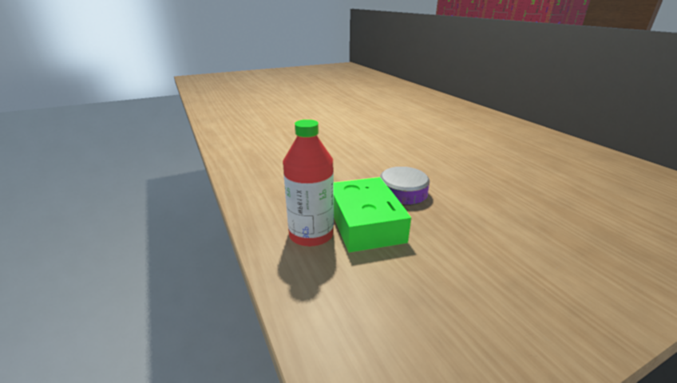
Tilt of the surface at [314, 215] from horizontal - 90°
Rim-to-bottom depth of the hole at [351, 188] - 4 millimetres
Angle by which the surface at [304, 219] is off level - 90°
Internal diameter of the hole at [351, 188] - 26 millimetres
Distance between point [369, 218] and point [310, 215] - 79 millimetres
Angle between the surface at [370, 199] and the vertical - 90°
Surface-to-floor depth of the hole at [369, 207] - 4 millimetres
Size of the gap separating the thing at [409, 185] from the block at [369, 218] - 6 millimetres
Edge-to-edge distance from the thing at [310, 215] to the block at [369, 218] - 8 millimetres
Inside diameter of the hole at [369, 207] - 21 millimetres
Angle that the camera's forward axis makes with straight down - 60°
